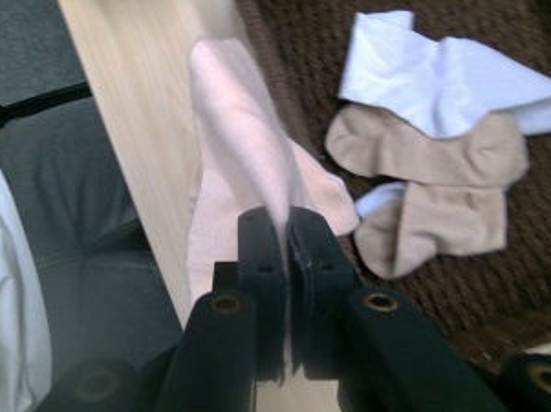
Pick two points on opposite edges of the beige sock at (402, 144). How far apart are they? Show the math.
Actual size ≈ 15.6 cm
Endpoints: (326, 141), (525, 151)
Size in pixels = √((525 − 326)² + (151 − 141)²) = 199 px
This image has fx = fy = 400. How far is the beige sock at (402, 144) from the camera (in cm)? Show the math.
Depth = focal length × actual size / size in pixels = 400 × 15.6 / 199 = 31.4 cm
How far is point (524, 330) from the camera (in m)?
0.30
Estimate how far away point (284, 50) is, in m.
0.36
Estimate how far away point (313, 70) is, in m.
0.36
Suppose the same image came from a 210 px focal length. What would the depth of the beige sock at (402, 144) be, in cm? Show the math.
Depth = focal length × actual size / size in pixels = 210 × 15.6 / 199 = 16.5 cm
